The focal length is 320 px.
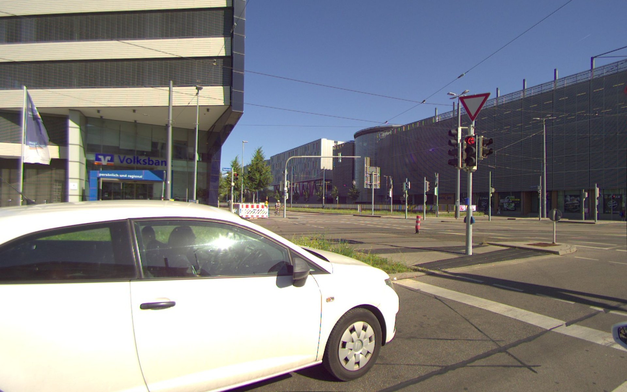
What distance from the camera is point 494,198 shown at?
66846 mm

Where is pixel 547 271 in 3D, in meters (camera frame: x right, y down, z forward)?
(4.87, 1.49, 6.76)

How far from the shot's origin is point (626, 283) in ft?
19.9

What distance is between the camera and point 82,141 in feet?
93.7

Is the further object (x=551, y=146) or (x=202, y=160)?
(x=551, y=146)

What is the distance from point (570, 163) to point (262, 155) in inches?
2080

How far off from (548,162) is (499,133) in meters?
11.0

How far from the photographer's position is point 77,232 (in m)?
2.00

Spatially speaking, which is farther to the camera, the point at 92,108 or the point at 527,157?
the point at 527,157

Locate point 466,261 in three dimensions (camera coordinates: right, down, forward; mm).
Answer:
(3577, 1448, 7656)

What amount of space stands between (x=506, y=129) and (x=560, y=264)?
221ft

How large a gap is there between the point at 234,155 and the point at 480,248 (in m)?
39.5

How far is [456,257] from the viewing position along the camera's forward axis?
26.4ft

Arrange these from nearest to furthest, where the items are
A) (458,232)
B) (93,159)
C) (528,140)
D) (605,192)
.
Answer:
(458,232)
(93,159)
(605,192)
(528,140)

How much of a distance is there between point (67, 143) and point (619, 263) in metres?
34.2

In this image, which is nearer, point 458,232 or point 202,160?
point 458,232

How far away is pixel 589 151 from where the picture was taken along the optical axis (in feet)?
171

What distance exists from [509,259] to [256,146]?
3165cm

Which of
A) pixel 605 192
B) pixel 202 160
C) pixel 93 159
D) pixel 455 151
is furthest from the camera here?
pixel 605 192

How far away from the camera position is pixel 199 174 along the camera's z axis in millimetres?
38121

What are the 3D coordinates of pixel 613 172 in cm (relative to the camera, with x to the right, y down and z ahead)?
(4595, -388, 4960)

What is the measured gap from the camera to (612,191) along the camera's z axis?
50104mm

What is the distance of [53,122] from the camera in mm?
28085
